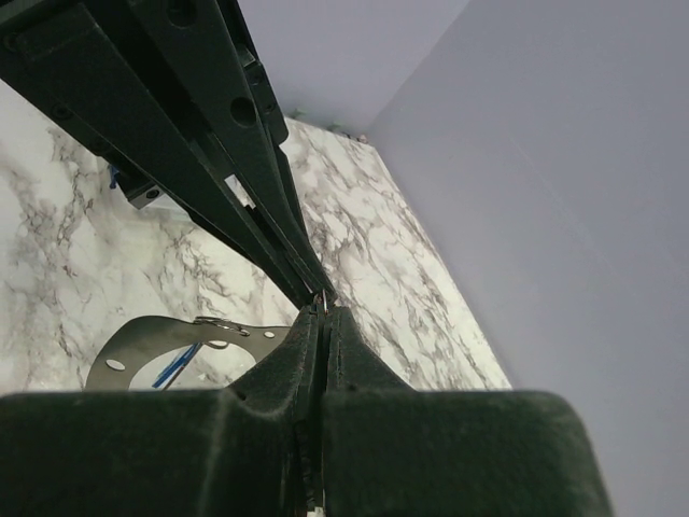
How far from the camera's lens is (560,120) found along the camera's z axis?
0.685 m

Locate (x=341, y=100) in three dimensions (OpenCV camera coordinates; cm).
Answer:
(-1.3, -34.1, 89.4)

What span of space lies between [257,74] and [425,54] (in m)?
0.828

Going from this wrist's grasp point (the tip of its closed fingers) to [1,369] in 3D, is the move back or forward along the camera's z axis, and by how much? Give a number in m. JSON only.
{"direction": "forward", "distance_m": 0.156}

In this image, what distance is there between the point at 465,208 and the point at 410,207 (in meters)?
0.125

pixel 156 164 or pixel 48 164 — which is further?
pixel 48 164

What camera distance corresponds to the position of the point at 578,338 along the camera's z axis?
65.8cm

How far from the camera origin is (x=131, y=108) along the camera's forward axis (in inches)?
4.61

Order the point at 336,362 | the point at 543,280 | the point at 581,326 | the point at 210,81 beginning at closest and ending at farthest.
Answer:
the point at 336,362 → the point at 210,81 → the point at 581,326 → the point at 543,280

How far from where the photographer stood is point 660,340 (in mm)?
581

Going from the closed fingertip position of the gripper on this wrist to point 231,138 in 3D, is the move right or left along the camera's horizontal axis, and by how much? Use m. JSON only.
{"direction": "left", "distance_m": 0.031}

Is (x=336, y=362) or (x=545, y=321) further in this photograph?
(x=545, y=321)

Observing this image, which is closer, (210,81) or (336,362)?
(336,362)

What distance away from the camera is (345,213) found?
716 millimetres

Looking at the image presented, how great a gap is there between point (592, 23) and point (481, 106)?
20.6 centimetres

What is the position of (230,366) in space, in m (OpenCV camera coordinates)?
(-0.116, 0.104, 0.418)

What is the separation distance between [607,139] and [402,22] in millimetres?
427

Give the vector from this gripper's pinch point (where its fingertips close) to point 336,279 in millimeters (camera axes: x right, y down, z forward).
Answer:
(-10, 6, 449)

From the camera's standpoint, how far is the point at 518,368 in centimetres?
72.4

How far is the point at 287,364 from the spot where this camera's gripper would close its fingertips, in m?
0.058

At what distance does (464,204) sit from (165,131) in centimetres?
74.5

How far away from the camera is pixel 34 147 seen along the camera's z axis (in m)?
0.431

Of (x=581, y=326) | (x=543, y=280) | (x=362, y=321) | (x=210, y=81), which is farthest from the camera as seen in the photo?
(x=543, y=280)

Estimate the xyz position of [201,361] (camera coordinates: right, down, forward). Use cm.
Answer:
(-14.0, 9.5, 40.2)

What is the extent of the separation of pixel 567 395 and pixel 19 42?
75.7cm

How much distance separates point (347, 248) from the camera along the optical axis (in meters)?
0.661

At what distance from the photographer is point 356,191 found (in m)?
0.791
